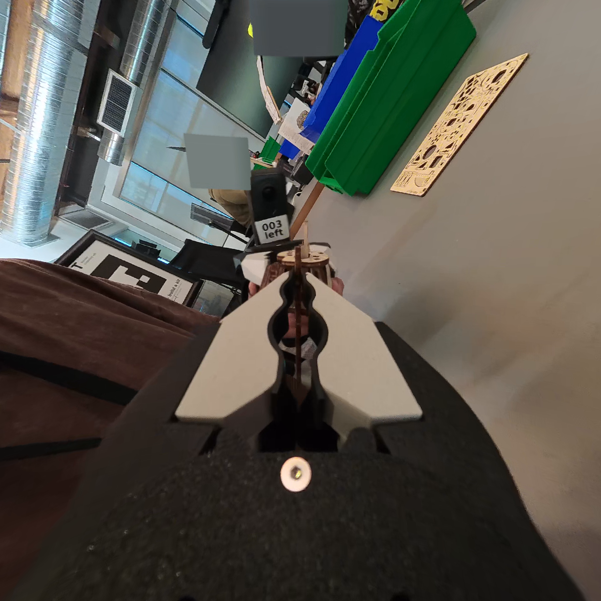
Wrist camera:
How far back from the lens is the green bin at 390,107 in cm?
The green bin at 390,107 sits about 40.1 cm away.
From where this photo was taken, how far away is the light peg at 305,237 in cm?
That's 16.7 cm.
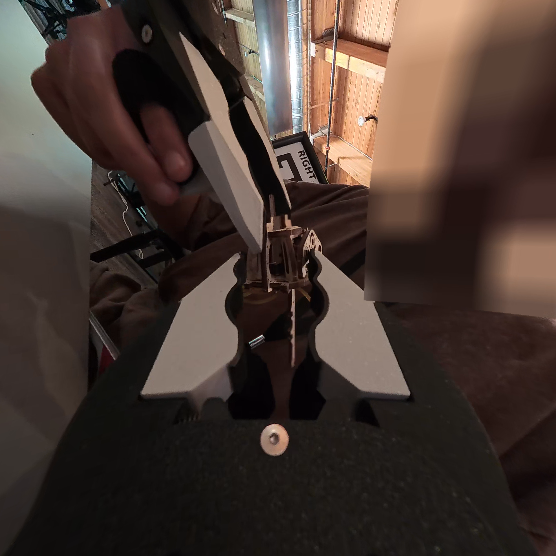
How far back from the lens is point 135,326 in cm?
Point 135,326 sits about 24.5 cm away.
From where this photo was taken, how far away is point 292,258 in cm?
That's 13.8 cm.
